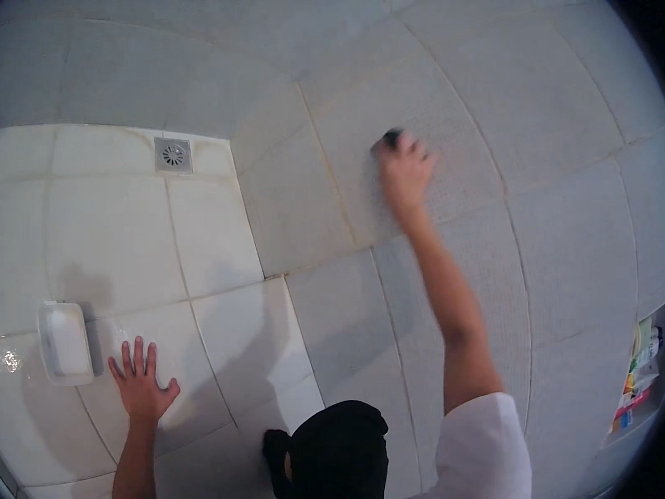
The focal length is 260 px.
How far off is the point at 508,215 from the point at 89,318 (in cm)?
79.2

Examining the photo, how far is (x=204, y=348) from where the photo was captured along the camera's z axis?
471 mm

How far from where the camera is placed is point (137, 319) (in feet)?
1.219

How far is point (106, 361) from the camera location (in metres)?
0.288

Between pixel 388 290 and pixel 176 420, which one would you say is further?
pixel 388 290

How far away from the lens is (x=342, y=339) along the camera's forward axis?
0.618 meters

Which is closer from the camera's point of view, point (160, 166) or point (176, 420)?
point (176, 420)

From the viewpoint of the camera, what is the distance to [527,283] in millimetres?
378

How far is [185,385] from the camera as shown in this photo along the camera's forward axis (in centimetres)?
39.8

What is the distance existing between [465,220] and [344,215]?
0.244m

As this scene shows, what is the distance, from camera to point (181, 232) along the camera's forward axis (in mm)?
502

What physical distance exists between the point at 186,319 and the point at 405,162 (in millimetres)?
519

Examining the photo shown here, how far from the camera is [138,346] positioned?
35.0cm

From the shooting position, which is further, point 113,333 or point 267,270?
point 267,270

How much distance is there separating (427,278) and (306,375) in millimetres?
493

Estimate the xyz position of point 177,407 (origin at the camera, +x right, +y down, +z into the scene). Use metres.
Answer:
(-0.289, 0.311, 0.355)

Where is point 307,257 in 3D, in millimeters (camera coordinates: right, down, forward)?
(-58, 18, 580)

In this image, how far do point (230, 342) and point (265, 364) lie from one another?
113 millimetres

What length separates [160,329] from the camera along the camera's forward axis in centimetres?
40.5

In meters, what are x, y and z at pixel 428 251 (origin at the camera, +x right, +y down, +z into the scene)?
(0.144, 0.004, 0.364)

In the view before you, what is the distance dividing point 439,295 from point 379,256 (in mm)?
232
